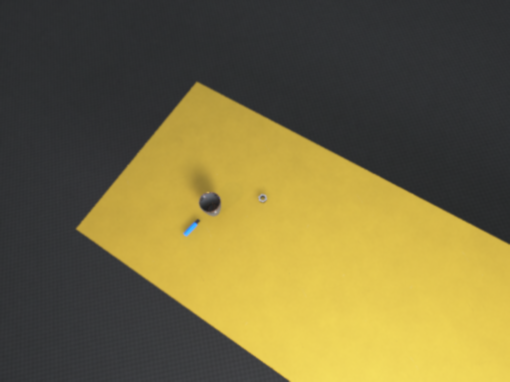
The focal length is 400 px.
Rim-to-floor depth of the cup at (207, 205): 5.9 centimeters
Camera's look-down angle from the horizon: 68°
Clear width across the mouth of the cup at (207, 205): 5.0 centimeters
